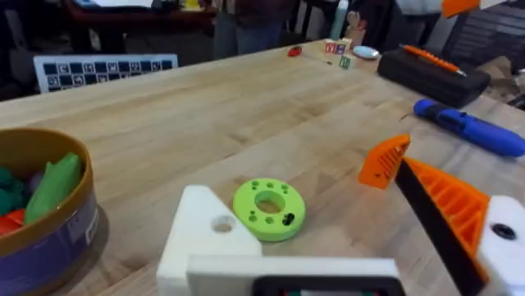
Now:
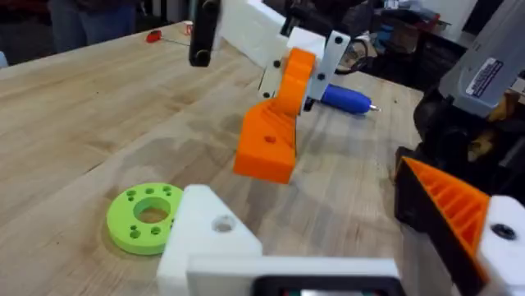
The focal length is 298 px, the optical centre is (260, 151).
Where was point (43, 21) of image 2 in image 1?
[207, 33]
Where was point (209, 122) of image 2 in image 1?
[332, 135]
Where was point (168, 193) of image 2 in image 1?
[285, 191]
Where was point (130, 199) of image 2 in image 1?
[254, 188]
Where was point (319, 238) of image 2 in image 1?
[430, 279]
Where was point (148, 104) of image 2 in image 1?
[280, 110]
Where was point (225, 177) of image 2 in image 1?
[337, 191]
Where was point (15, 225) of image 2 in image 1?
[170, 186]
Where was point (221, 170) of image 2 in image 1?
[335, 184]
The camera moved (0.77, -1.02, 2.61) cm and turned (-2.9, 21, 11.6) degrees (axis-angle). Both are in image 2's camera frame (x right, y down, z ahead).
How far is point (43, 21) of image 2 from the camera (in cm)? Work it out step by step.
Match in image 1: (207, 33)
Lens distortion: small
With the camera's turn undone = (207, 33) rotated by (2.9, -21, -11.6) degrees = (47, 21)
Parallax in x = 47 - 43 = 4 px, too small to triangulate
Depth ~ 302.1 cm
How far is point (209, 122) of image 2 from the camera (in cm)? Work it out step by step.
Match in image 1: (332, 135)
Lens distortion: small
With the camera's turn undone = (332, 135) rotated by (2.9, -21, -11.6) degrees = (216, 117)
Parallax in x = 216 - 209 = 7 px, too small to triangulate
Depth ~ 52.5 cm
